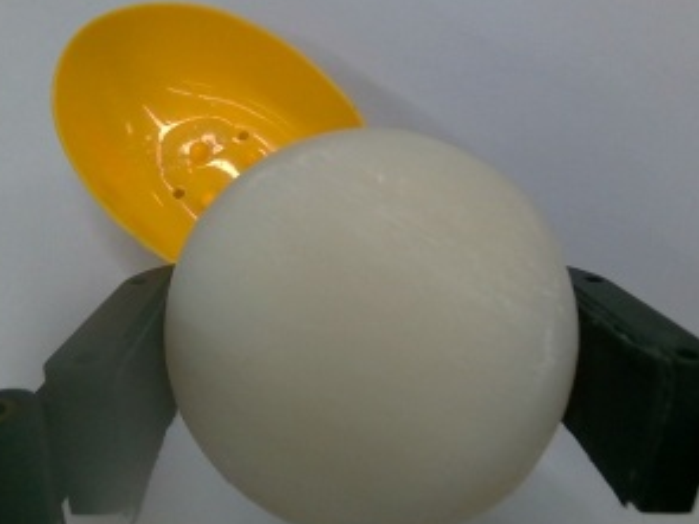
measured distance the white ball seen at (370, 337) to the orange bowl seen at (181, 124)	144 mm.
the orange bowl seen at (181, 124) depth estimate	185 mm.
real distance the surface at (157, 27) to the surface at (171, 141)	39 mm.
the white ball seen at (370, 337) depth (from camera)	71 mm.
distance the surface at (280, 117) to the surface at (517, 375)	139 mm.
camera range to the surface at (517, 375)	73 mm.
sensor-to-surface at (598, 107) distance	209 mm.
